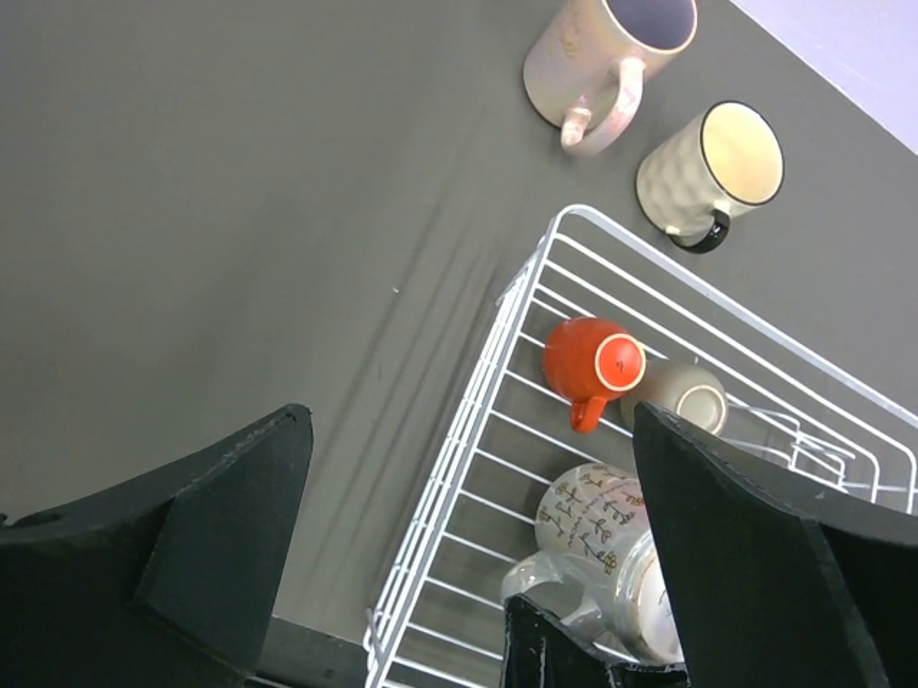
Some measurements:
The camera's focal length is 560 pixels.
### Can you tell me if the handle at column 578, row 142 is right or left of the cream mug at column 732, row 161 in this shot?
left

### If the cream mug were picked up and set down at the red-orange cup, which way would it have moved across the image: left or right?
left

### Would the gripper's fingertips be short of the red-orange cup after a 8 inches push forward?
no

